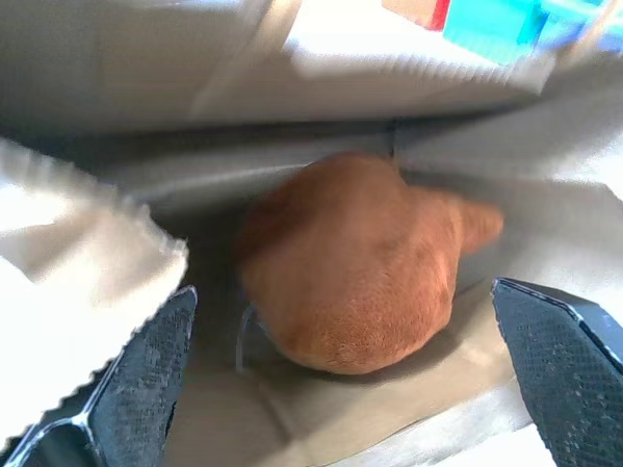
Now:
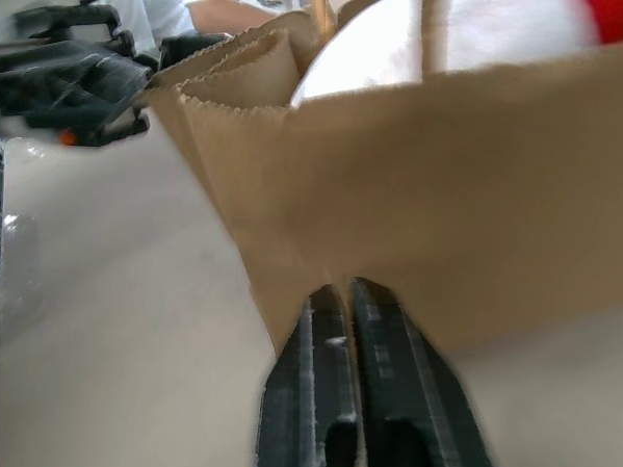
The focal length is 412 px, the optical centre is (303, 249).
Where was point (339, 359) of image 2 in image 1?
on the gripper
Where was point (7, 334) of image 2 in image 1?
out of view
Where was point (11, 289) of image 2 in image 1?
out of view
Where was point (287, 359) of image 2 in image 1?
on the gripper
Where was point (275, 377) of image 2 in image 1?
on the gripper
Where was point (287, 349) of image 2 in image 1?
on the gripper
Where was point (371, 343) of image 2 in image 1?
on the gripper
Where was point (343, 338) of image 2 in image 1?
on the gripper
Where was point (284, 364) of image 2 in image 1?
on the gripper
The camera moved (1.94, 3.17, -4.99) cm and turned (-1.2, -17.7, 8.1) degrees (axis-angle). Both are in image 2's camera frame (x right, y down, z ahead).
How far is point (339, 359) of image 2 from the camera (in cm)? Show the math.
In image 1: it moves with the camera, so can't triangulate
Depth by eye ≈ 6.5 cm
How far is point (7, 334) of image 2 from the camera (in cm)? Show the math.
In image 1: out of view, so can't triangulate
Depth by eye ≈ 26.7 cm
